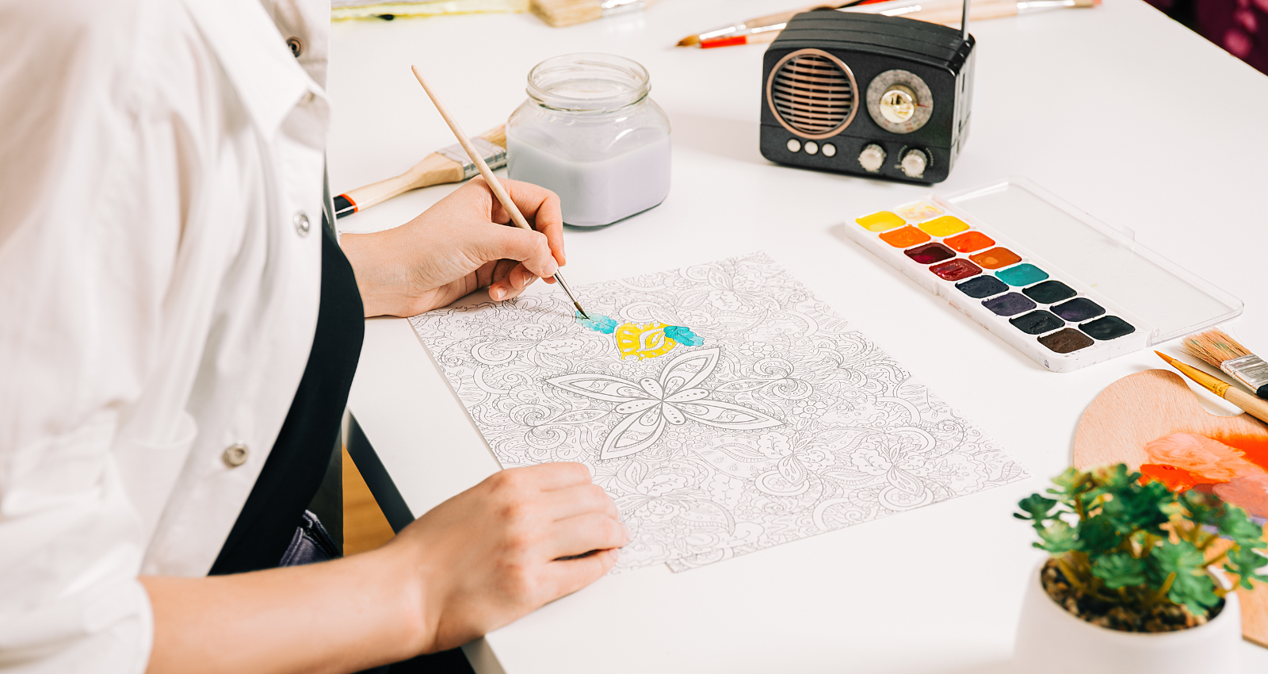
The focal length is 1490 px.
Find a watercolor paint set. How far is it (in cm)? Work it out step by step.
Position in the image: (1044, 273)
Edge pixels: (849, 224), (1234, 315)
Span in pixels = √((1234 - 849)² + (315 - 224)²) = 396 px
Real span ≈ 20.7 cm
Distance from the camera = focal length · real span / span in pixels = 1490 · 20.7 / 396 = 77.9 cm
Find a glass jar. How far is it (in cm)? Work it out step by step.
Position in the image: (591, 137)
Edge pixels: (545, 60), (637, 212)
Span in pixels = √((637 - 545)² + (212 - 60)²) = 178 px
Real span ≈ 10.0 cm
Distance from the camera = focal length · real span / span in pixels = 1490 · 10.0 / 178 = 83.7 cm
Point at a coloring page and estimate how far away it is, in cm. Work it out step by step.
Position in the image: (710, 410)
Edge pixels: (416, 329), (1025, 476)
Span in pixels = √((1025 - 416)² + (476 - 329)²) = 626 px
Real span ≈ 29.8 cm
Distance from the camera = focal length · real span / span in pixels = 1490 · 29.8 / 626 = 70.9 cm
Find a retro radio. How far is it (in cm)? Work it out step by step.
Position in the image: (868, 97)
Edge pixels: (764, 92), (969, 99)
Span in pixels = √((969 - 764)² + (99 - 92)²) = 205 px
Real span ≈ 12.0 cm
Distance from the camera = focal length · real span / span in pixels = 1490 · 12.0 / 205 = 87.2 cm
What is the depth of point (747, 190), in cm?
89.3
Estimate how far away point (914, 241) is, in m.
0.82
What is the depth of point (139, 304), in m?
0.56
